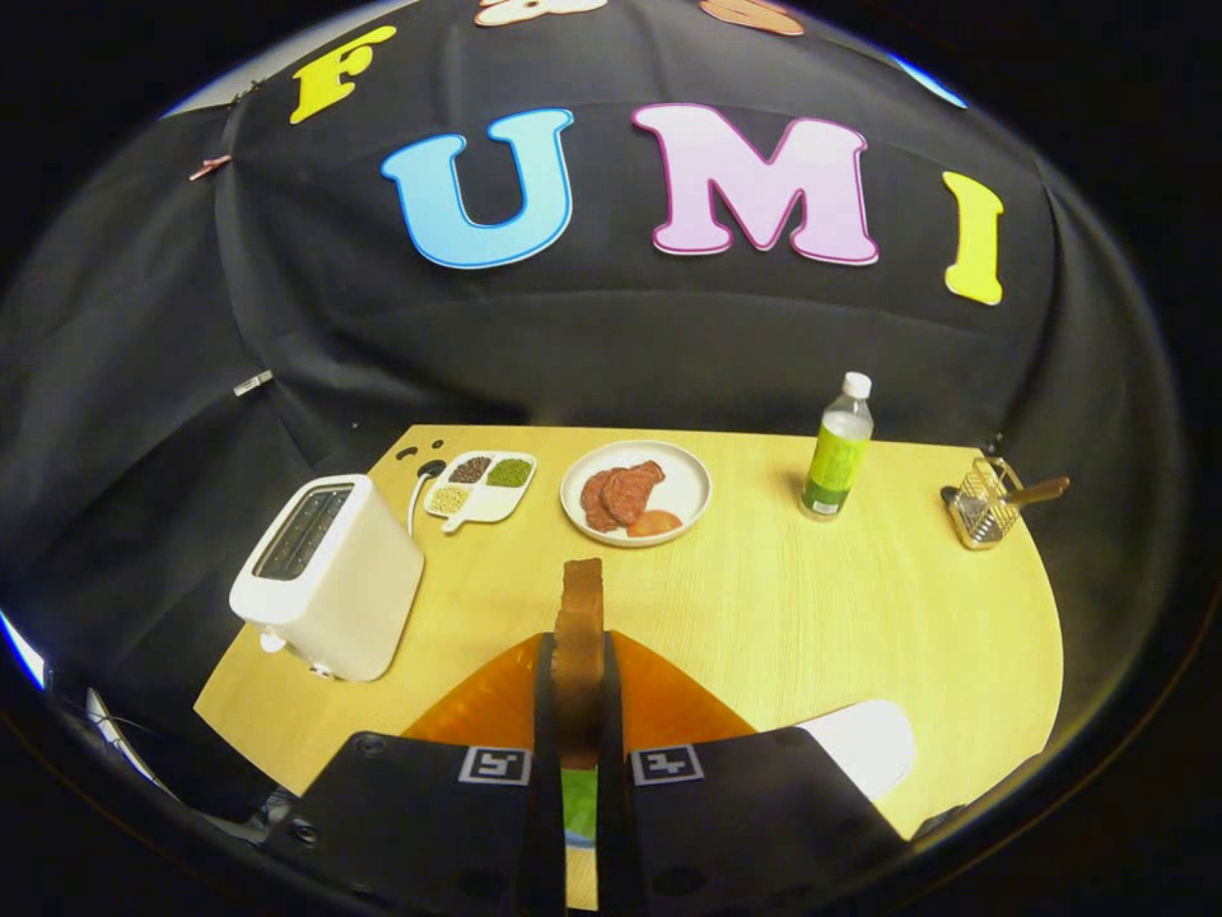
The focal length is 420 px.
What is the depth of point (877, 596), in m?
0.376
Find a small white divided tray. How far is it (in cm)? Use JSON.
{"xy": [489, 504], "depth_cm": 58.6}
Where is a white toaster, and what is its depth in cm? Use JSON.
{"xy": [325, 583], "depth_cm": 31.6}
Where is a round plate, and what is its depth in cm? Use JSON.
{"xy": [681, 494], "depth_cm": 56.1}
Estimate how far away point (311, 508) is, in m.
0.396
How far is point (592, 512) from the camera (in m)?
0.543
